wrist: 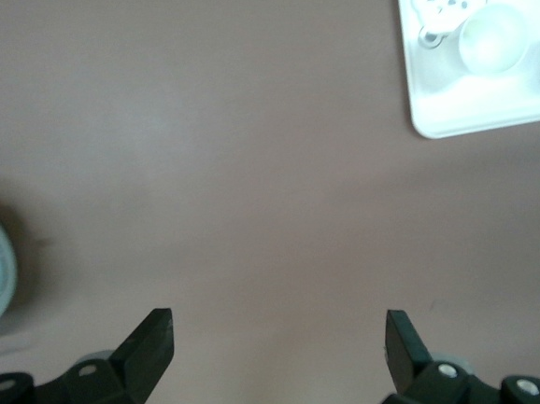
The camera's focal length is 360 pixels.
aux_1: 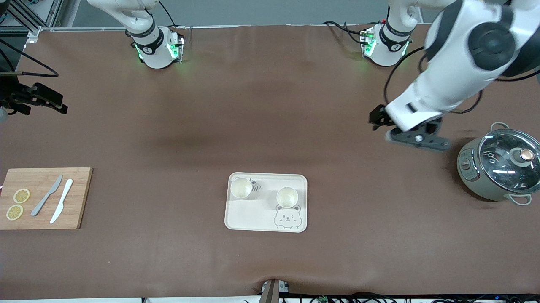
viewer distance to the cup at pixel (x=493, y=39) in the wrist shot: 47 cm
